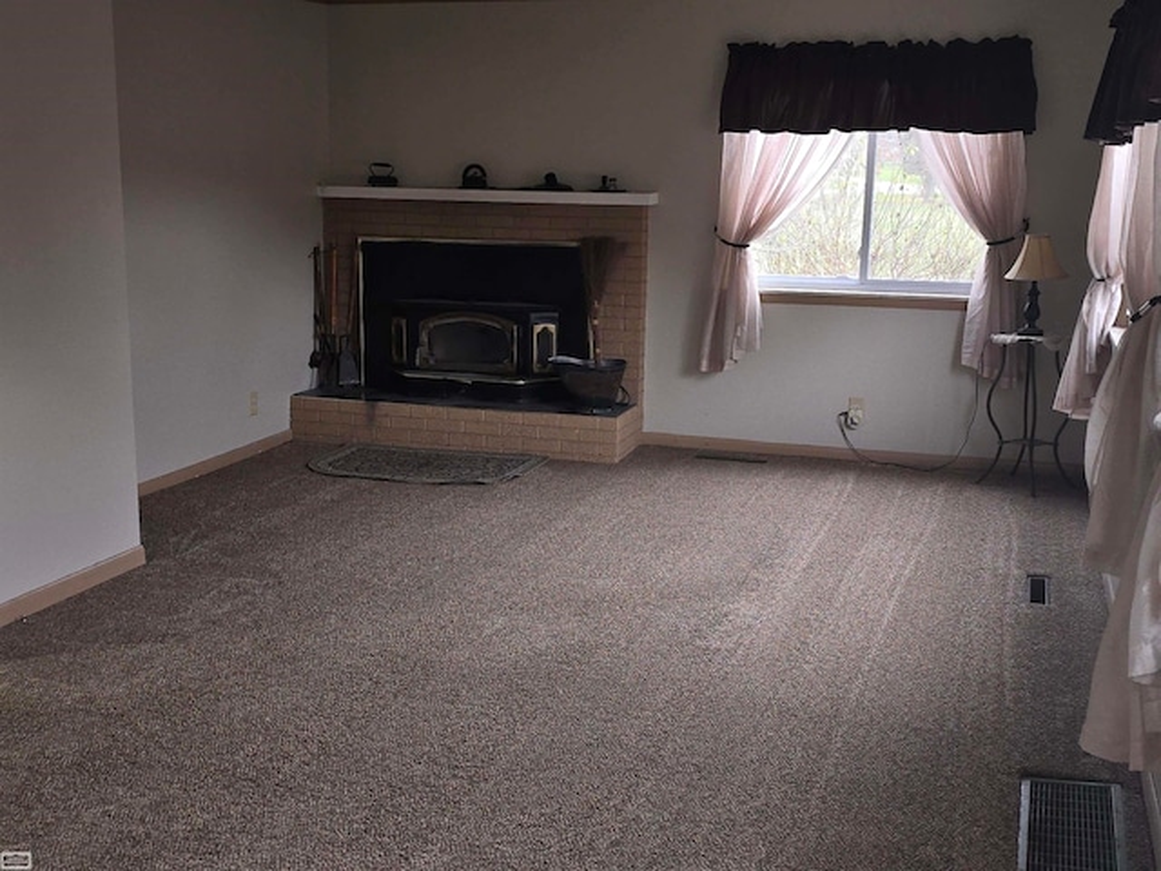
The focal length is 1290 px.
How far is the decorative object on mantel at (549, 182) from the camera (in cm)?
660.9
